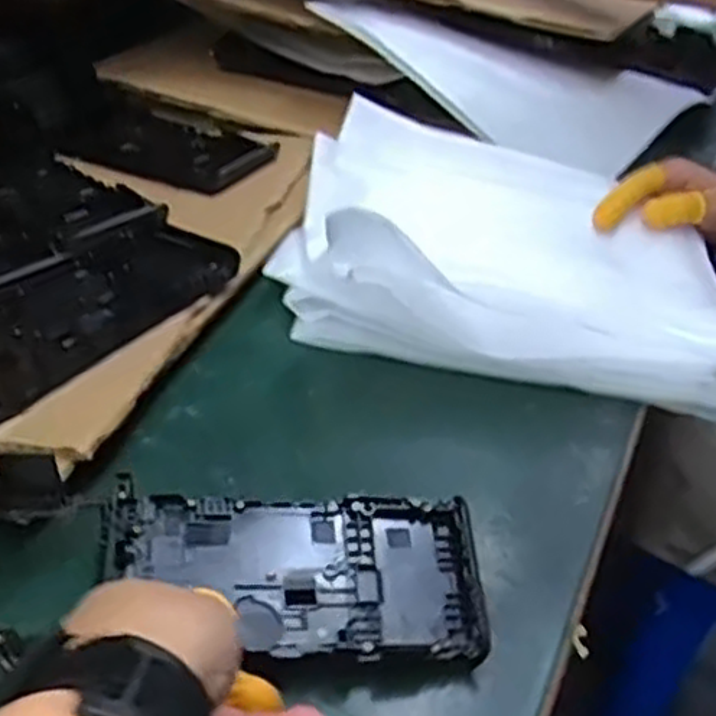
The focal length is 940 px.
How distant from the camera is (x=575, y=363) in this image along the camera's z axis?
1.693 ft

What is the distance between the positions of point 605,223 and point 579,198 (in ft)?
0.08

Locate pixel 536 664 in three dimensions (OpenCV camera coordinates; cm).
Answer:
(7.1, 12.2, 36.6)

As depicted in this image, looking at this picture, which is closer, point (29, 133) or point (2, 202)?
point (2, 202)

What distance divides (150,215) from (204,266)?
72 millimetres

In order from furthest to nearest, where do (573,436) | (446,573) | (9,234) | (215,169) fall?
(215,169) > (9,234) > (573,436) > (446,573)

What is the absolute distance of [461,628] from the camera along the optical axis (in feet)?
1.19

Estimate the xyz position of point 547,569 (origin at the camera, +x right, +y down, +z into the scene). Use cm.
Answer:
(8.4, 9.3, 40.6)

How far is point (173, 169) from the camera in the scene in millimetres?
657

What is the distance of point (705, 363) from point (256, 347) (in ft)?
0.82

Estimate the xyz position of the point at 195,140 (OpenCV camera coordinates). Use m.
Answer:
(-0.118, -0.157, 0.698)

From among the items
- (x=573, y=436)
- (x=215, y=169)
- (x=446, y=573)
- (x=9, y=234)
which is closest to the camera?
(x=446, y=573)

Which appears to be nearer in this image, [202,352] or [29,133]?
[202,352]

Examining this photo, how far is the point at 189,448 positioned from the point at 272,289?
13.7 cm

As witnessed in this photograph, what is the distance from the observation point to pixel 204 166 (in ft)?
2.16

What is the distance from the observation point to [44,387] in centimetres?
43.8

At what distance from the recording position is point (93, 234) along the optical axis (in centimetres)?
56.2

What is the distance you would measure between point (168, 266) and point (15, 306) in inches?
3.35

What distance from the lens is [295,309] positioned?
1.792 feet

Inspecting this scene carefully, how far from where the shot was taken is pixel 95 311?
19.35 inches

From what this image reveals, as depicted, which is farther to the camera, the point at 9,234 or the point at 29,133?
the point at 29,133

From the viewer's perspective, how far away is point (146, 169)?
2.155 feet

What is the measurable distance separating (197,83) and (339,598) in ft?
1.77
